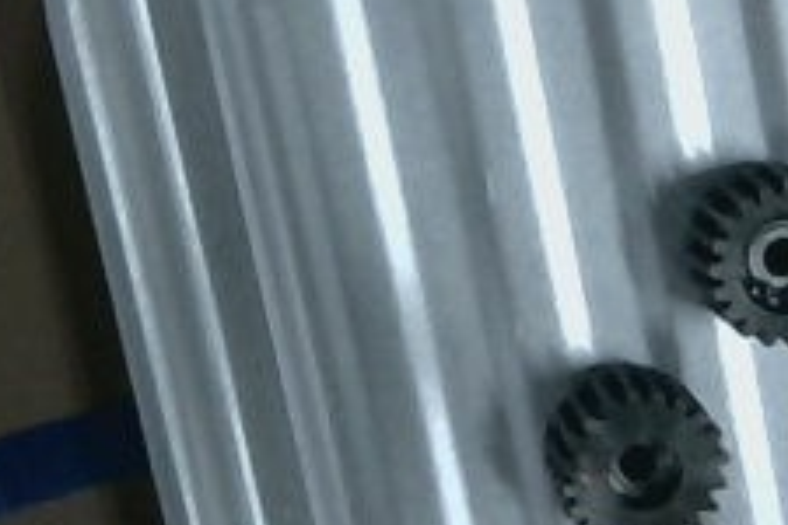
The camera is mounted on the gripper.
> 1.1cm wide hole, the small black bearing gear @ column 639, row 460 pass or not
No.
